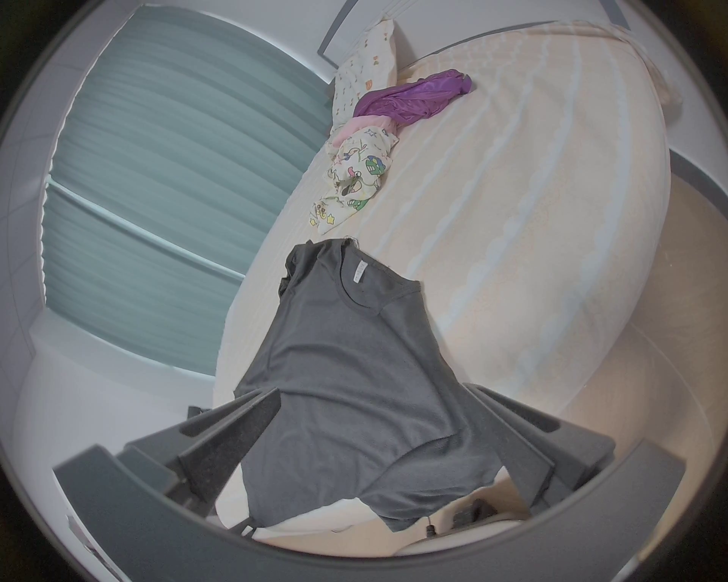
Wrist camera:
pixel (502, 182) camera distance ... 16.6 cm.
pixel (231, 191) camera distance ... 125.0 cm.
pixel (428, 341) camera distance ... 16.7 cm.
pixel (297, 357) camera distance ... 32.2 cm.
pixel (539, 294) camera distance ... 11.7 cm.
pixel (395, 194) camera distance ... 30.0 cm.
